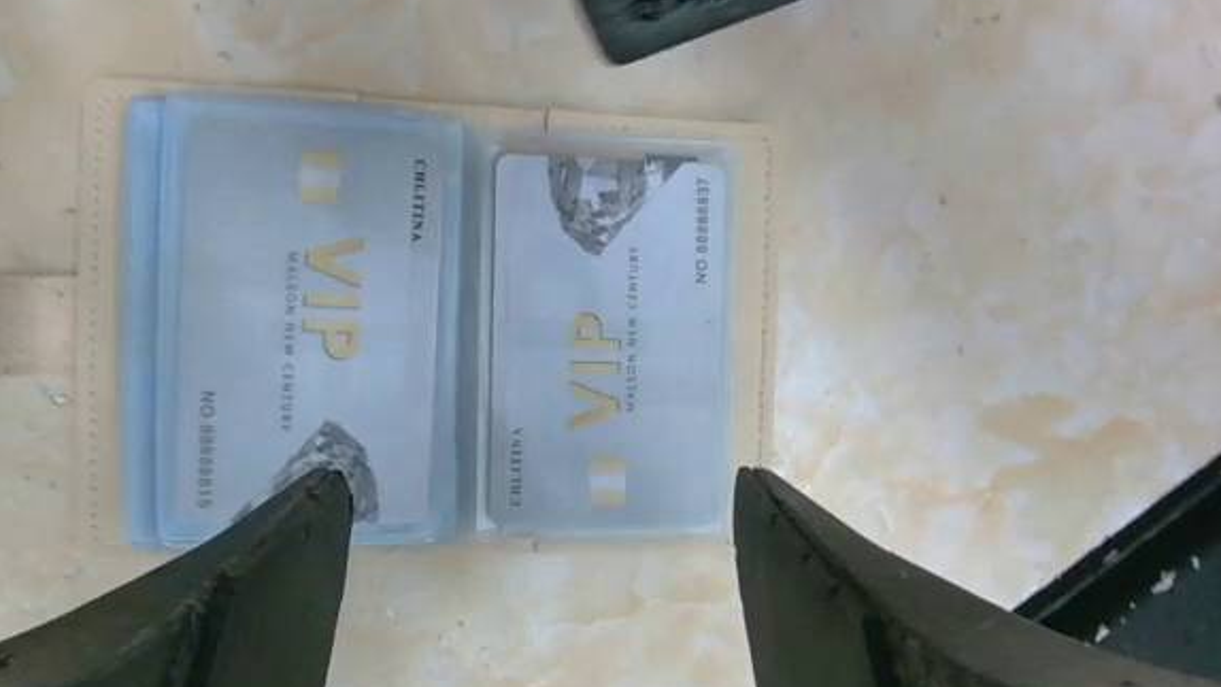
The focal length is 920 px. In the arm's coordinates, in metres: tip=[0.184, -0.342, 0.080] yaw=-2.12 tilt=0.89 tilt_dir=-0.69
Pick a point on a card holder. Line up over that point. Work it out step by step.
Card holder: pixel (428, 322)
Going straight down, the gripper lands at: (489, 460)
Offset right in the picture ≈ -0.014 m
Offset up in the picture ≈ 0.031 m
Picture right, in the arm's axes = (cos(yaw), sin(yaw)) = (cos(-2.12), sin(-2.12)) = (-0.522, -0.853)
Picture up, in the arm's axes = (-sin(yaw), cos(yaw)) = (0.853, -0.522)
Move = offset right * picture right + offset up * picture up = -0.014 * (-0.522, -0.853) + 0.031 * (0.853, -0.522) = (0.034, -0.004) m
New position = tip + move = (0.184, -0.342) + (0.034, -0.004) = (0.218, -0.346) m
Distance to move = sqrt(0.034^2 + (-0.004)^2) = 0.034 m
Lined up before moving (within 0.02 m)? 0.034 >= 0.02, so no
